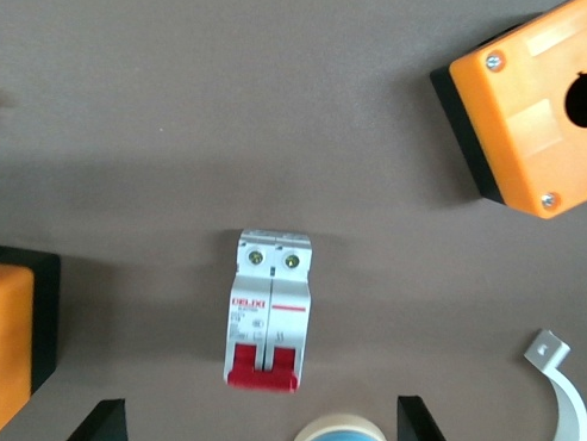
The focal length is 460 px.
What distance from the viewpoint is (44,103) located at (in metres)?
0.245

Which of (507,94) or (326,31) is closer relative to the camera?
(507,94)

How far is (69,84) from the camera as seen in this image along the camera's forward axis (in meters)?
0.244

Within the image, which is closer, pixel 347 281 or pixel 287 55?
pixel 287 55

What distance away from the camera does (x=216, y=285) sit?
10.45 inches

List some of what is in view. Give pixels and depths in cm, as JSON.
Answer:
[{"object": "breaker", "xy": [268, 309], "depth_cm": 20.1}]

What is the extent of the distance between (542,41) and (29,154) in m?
0.254

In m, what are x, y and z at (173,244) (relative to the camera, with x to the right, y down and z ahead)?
(-0.068, 0.014, 0.261)

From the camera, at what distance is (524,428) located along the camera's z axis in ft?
0.939

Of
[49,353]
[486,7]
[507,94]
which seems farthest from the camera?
[49,353]

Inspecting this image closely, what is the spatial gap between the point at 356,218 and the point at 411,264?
0.138 ft

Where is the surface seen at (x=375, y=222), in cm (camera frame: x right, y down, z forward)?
(4.6, 0.1, 26.0)

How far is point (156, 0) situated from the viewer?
237mm

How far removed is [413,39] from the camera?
0.242 metres

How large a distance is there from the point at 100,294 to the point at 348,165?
16.0cm

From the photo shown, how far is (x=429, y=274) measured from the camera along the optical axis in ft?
0.874

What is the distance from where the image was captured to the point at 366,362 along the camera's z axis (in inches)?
10.87

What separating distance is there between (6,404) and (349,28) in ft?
0.833
